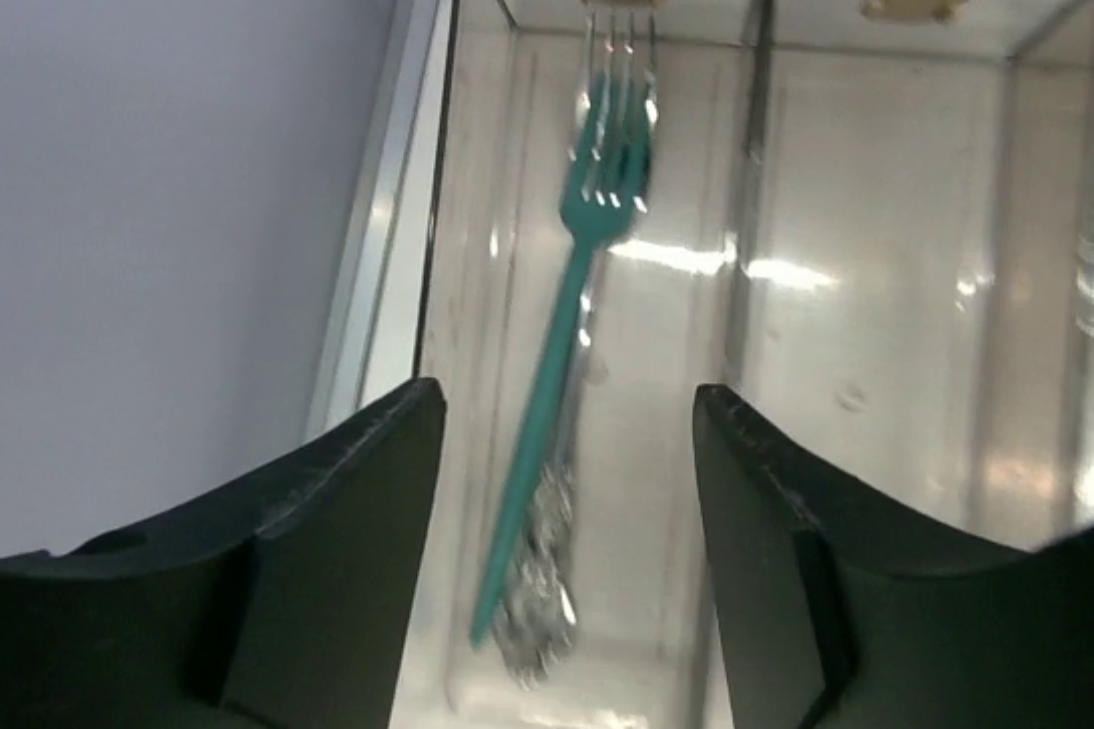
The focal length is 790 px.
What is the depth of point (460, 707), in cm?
25.0
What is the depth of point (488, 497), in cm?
25.0
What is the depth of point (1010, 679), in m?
0.04
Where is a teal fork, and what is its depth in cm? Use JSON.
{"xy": [611, 155], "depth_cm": 25.2}
